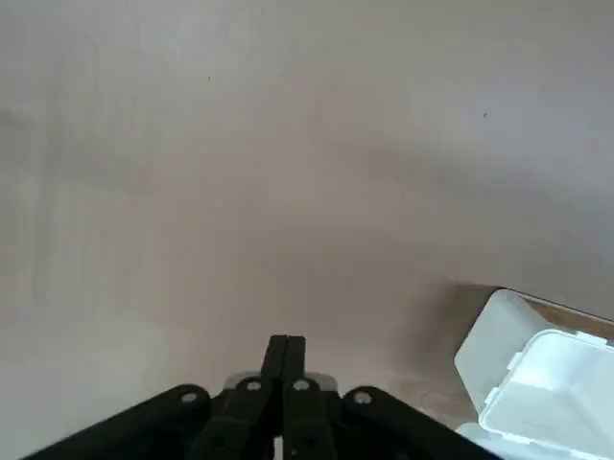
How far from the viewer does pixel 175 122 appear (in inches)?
15.85

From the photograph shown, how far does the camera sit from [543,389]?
1.740ft

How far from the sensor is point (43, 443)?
1.881ft

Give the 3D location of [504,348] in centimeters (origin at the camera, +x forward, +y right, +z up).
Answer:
(42.0, 22.2, -12.9)

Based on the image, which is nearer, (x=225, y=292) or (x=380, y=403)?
(x=380, y=403)

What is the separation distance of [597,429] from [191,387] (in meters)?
0.599

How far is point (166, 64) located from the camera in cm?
38.2

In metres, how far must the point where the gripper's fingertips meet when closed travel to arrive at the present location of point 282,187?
0.295

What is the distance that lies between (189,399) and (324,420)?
0.041 meters

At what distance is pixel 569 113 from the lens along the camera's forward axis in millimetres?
404

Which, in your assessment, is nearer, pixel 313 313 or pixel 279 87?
pixel 279 87

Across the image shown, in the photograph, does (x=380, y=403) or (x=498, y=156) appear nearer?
(x=380, y=403)

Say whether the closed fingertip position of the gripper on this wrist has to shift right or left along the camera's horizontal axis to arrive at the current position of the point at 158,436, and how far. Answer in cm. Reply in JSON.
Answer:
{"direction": "left", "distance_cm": 3.0}

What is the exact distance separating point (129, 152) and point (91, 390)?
1.185 feet

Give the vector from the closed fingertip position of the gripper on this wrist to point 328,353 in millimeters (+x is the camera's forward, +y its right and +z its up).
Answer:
(360, 36, -113)

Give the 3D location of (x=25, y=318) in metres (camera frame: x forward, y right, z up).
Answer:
(0.491, -0.377, -0.111)

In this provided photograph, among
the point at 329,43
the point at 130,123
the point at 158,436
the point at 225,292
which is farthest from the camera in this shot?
the point at 225,292

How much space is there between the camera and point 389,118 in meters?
0.404

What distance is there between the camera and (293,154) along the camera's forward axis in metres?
0.417

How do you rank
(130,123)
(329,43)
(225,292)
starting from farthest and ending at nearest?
(225,292), (130,123), (329,43)

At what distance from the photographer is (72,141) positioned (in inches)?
16.08

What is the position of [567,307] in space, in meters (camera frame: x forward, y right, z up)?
(0.494, 0.347, -0.096)

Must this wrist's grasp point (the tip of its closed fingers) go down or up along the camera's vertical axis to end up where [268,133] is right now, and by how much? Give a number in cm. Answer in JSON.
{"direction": "up", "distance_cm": 16.2}

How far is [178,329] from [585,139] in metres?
0.546

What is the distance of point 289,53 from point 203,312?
1.090 feet

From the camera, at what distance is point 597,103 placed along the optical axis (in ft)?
1.312
